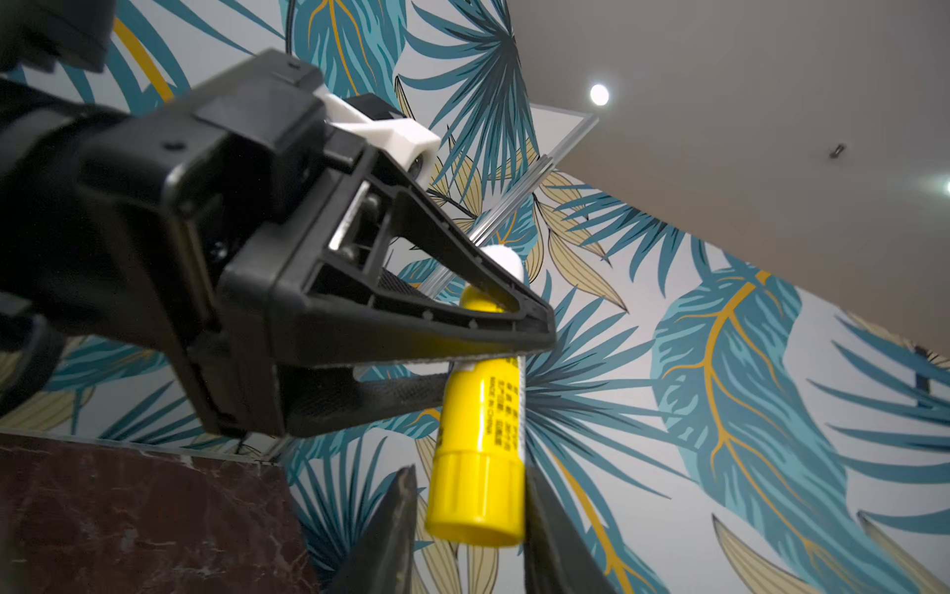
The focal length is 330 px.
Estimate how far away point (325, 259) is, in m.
0.071
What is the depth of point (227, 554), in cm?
52.1
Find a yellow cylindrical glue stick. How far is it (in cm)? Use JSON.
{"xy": [476, 487], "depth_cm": 7.6}
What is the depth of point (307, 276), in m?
0.066
